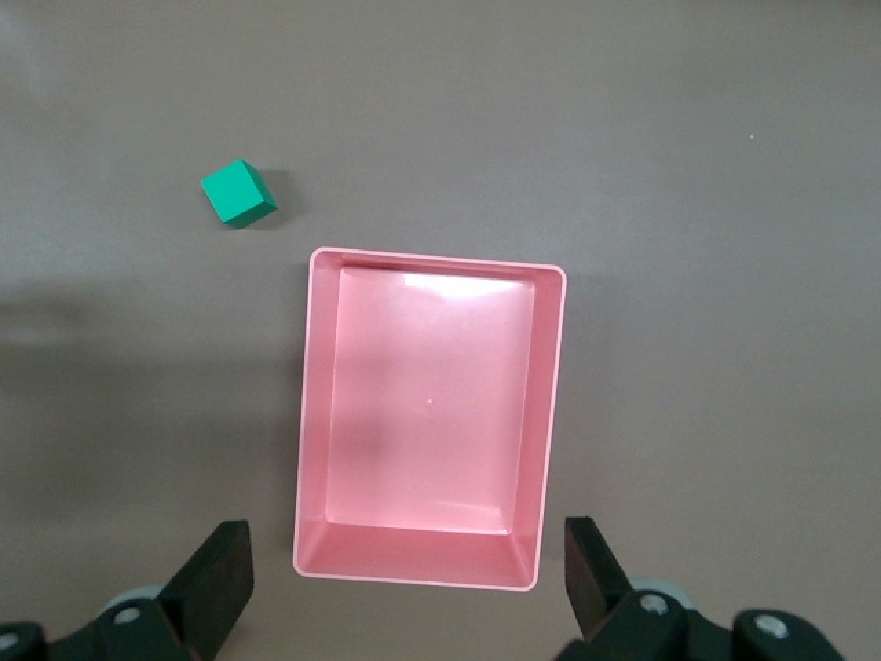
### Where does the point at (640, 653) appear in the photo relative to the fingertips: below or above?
Below.

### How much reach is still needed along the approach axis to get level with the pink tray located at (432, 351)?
Approx. 44.8 cm.

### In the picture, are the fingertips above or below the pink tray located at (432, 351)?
Below.

